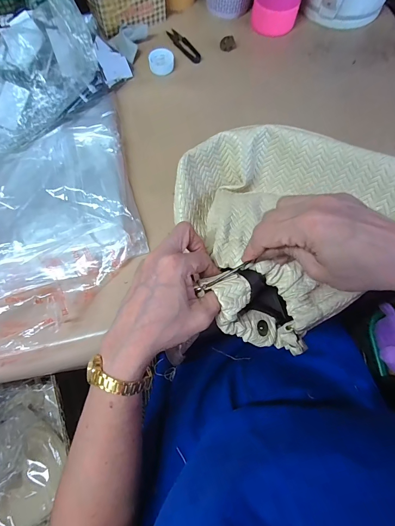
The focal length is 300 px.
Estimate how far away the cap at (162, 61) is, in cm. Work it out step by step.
Edge pixels: (161, 47), (161, 76)
True size ≈ 4.8 cm
Apparent size = 76 - 47 = 29 px
Distance from the camera = focal length × true size / apparent size = 300 × 4.8 / 29 = 49.7 cm
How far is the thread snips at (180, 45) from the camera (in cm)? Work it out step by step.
Edge pixels: (167, 30), (200, 62)
True size ≈ 8.1 cm
Apparent size = √((200 - 167)² + (62 - 30)²) = 46 px
Distance from the camera = focal length × true size / apparent size = 300 × 8.1 / 46 = 52.8 cm
